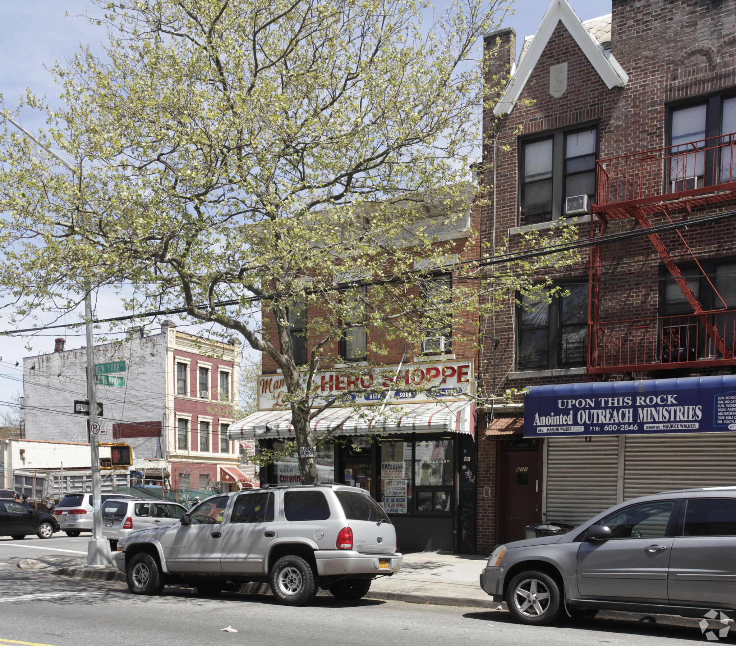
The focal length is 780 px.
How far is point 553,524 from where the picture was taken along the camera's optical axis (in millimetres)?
15023

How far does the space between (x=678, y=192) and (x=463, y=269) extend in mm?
4333

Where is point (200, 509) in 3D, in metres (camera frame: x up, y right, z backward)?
(-2.92, -2.63, -12.32)

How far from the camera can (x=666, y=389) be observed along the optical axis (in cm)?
1397

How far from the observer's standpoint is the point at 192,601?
11516 mm

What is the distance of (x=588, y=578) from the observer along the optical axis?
9117 millimetres

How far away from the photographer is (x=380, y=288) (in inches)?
593

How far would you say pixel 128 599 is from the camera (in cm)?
1177

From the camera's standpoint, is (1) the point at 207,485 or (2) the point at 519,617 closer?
(2) the point at 519,617

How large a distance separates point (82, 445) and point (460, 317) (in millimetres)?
29701

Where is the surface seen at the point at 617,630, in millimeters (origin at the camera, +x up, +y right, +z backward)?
(-3604, 2925, -9211)

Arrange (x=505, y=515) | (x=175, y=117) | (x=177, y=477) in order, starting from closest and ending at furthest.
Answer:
(x=175, y=117) → (x=505, y=515) → (x=177, y=477)

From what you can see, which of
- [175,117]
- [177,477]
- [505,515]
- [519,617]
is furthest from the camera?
[177,477]

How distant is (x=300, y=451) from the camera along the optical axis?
14.4 metres

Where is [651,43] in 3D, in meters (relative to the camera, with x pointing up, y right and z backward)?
(5.78, 5.87, -16.27)

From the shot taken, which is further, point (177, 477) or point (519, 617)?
point (177, 477)

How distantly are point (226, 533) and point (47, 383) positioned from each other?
39.2 m

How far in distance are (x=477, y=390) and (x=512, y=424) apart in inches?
49.1

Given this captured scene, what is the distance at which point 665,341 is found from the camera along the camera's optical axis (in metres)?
15.2

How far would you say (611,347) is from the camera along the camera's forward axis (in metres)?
15.8

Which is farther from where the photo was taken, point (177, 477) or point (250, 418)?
point (177, 477)

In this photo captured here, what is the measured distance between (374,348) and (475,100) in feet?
16.7

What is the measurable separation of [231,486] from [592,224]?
3206 centimetres
